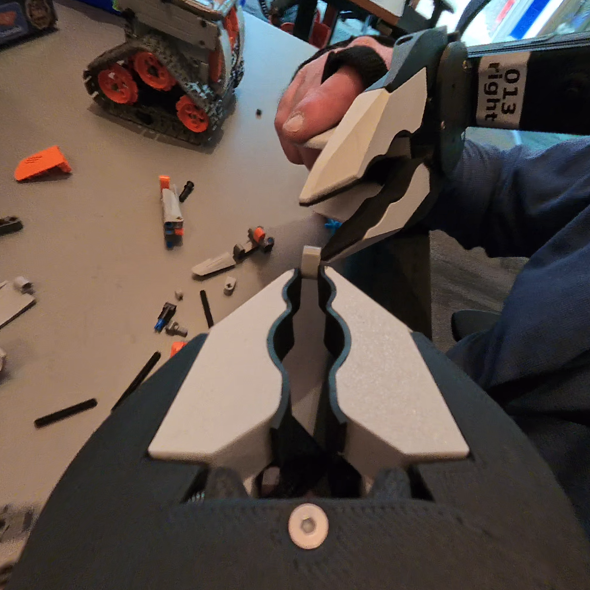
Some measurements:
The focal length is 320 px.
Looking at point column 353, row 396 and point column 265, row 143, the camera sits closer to point column 353, row 396.
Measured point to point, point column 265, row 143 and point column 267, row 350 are 38.5cm apart.
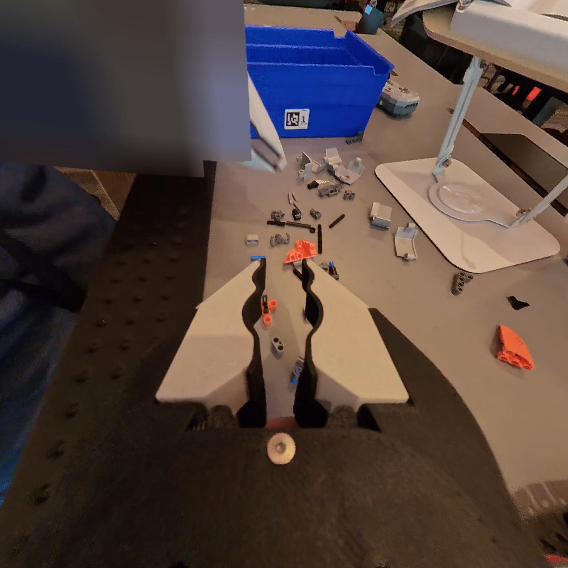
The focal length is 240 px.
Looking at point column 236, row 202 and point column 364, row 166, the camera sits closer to point column 236, row 202.
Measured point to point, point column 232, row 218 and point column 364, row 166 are 23.9cm apart.
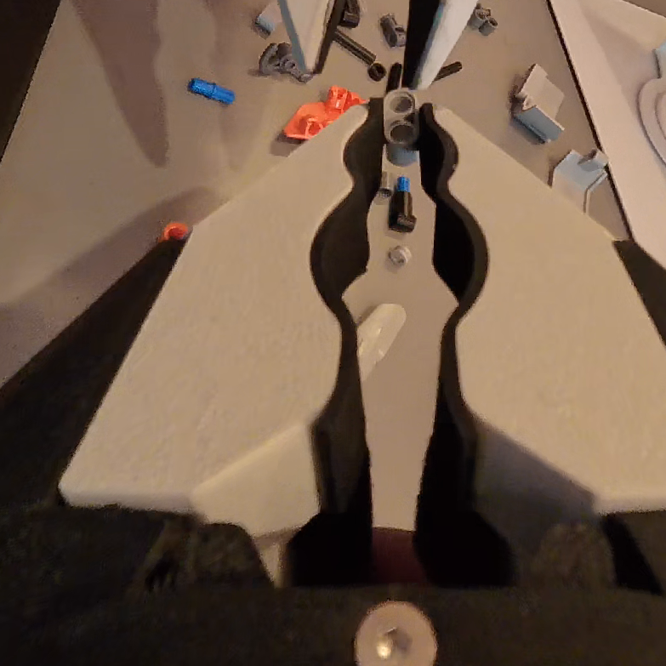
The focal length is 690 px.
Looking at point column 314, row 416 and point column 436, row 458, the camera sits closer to point column 314, row 416.
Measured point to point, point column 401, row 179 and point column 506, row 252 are 18.4cm apart.
